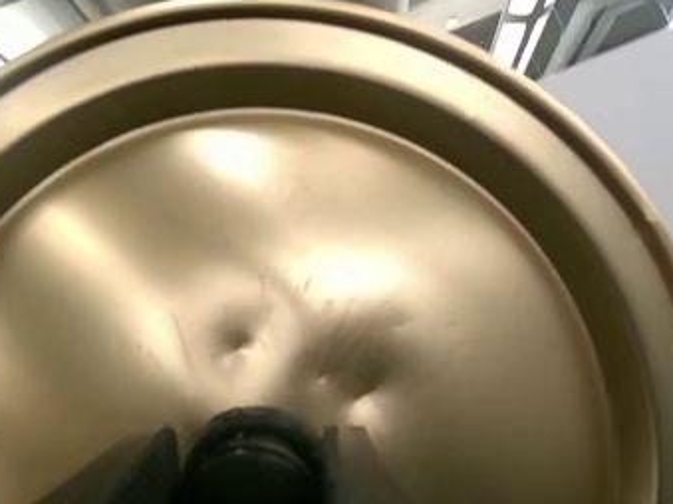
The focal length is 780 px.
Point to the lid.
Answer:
(479, 288)

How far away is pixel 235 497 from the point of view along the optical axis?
0.379ft

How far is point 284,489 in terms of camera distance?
0.378 ft

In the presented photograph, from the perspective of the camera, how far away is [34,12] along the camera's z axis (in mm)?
2257

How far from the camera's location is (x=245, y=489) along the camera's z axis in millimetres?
115
